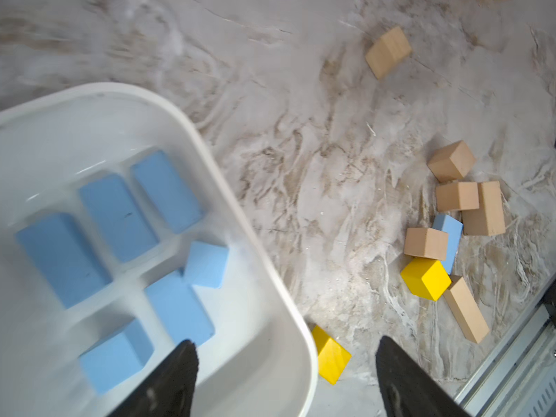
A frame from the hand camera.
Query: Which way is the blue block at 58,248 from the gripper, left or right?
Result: Should be left.
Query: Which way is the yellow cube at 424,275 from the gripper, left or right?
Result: Should be right.
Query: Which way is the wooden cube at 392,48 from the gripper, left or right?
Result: Should be right.
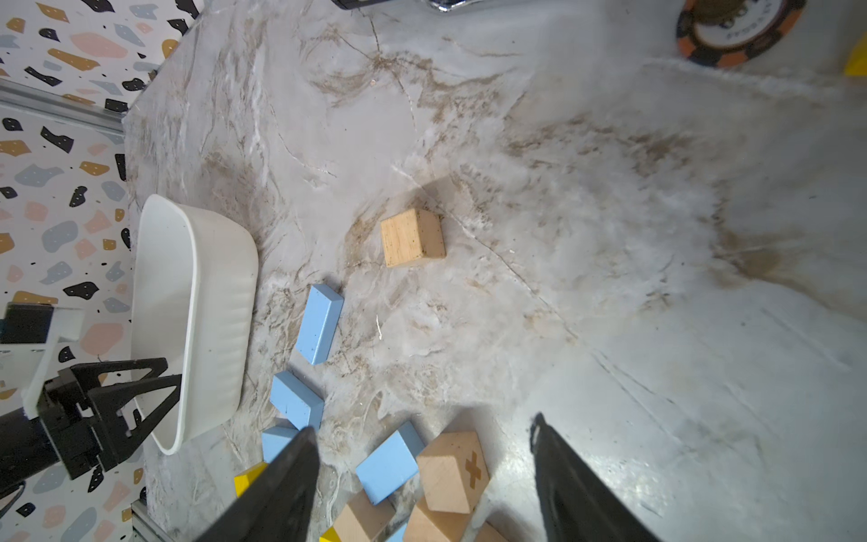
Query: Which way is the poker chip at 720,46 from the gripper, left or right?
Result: Should be right.
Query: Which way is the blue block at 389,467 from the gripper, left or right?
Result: Should be left.
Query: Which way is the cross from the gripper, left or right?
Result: Should be right.
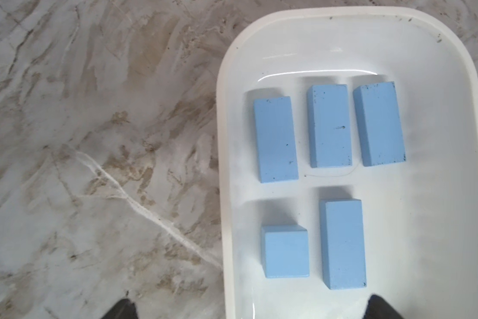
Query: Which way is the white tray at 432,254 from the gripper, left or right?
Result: Should be right.
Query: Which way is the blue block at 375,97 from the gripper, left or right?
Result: Should be right.
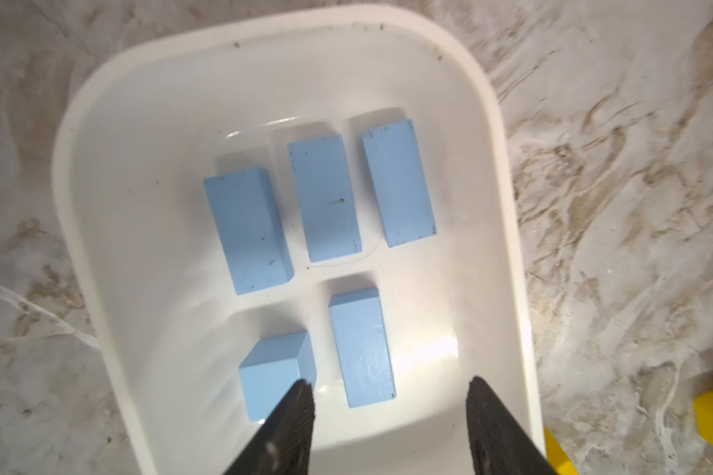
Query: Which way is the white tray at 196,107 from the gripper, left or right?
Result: Should be left.
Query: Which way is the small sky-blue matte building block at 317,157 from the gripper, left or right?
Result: Should be left.
